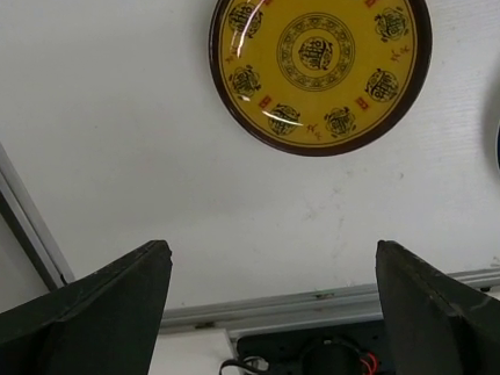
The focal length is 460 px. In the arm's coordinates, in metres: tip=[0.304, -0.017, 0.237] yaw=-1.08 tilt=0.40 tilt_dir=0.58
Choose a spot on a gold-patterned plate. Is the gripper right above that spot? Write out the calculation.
Gold-patterned plate: at (321, 30)
Spot straight below the gripper: (289, 87)
Offset right in the picture ~ 0.022 m
Offset up in the picture ~ 0.039 m
Picture right, in the arm's axes = (cos(yaw), sin(yaw)) = (cos(-1.08), sin(-1.08)) = (0.471, -0.882)
Picture up, in the arm's axes = (-sin(yaw), cos(yaw)) = (0.882, 0.471)
Move = offset right * picture right + offset up * picture up = 0.022 * (0.471, -0.882) + 0.039 * (0.882, 0.471) = (0.045, -0.001) m
Target = tip + move = (0.304, -0.017) + (0.045, -0.001) = (0.349, -0.018) m
Distance to move = sqrt(0.045**2 + (-0.001)**2) = 0.045 m
Lined up (within 0.02 m)? 0.045 >= 0.02, so no
